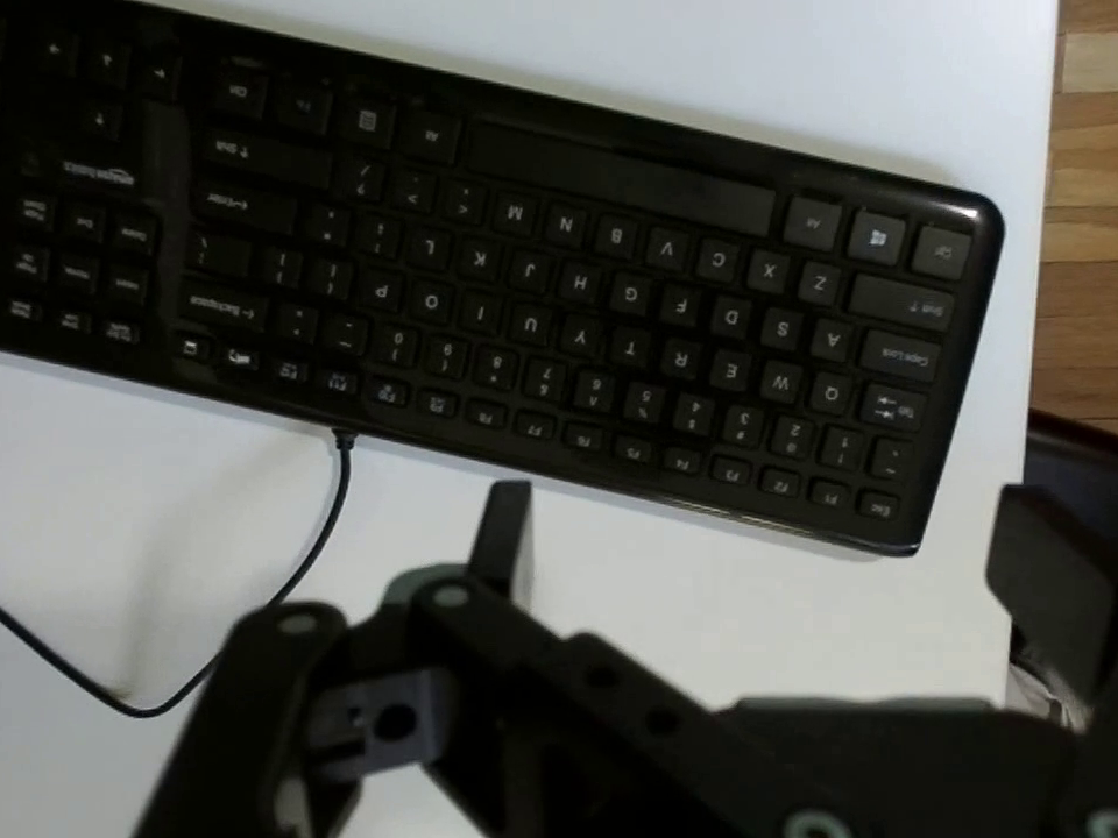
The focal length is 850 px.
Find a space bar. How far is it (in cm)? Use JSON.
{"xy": [514, 155], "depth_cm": 30.6}
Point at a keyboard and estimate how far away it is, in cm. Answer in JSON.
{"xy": [613, 300], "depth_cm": 31.0}
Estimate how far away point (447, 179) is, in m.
0.311
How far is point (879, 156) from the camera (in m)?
0.316
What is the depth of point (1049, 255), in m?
1.004
